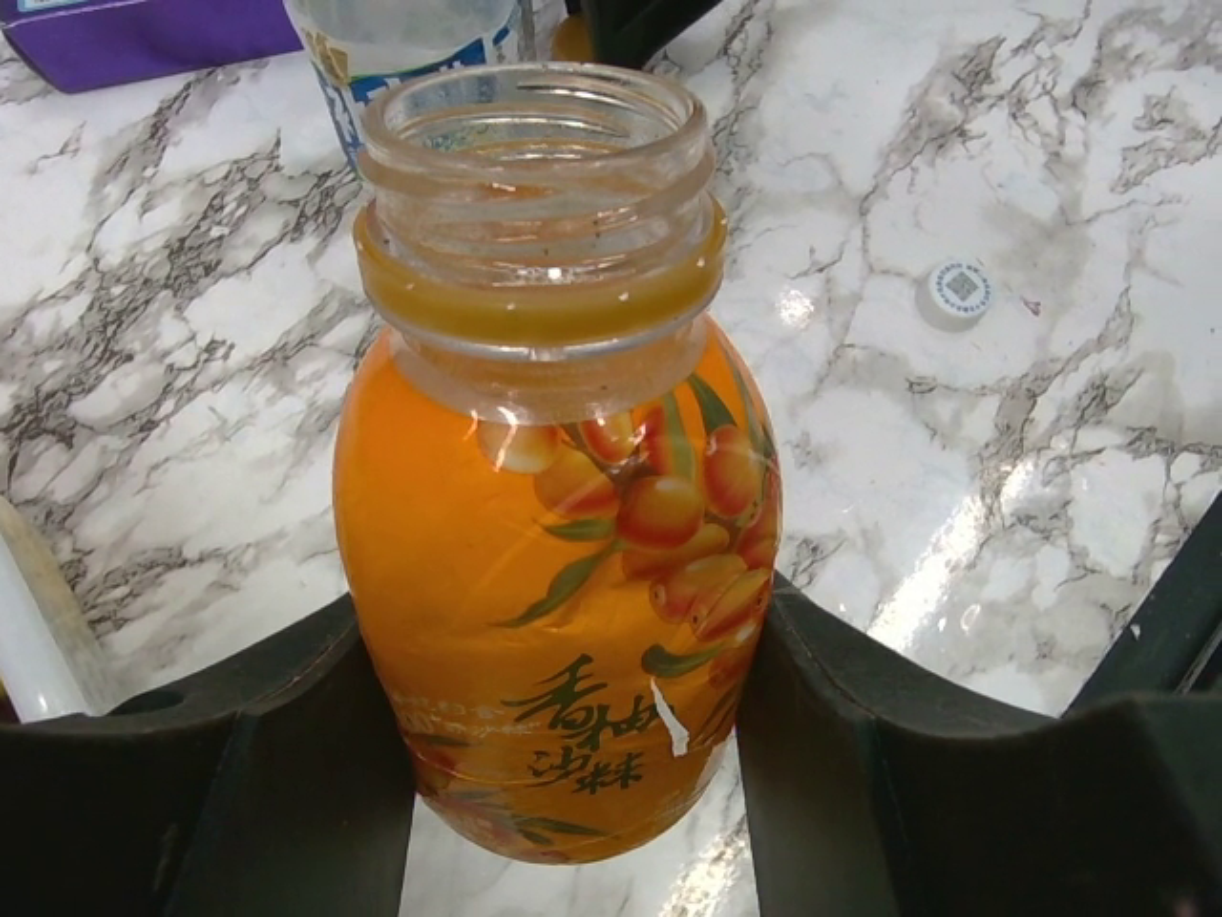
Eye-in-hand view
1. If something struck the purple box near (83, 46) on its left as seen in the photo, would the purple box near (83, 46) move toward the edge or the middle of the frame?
the middle
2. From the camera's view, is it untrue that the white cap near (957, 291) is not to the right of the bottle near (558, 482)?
yes
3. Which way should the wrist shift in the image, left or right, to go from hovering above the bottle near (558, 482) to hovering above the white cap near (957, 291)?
right
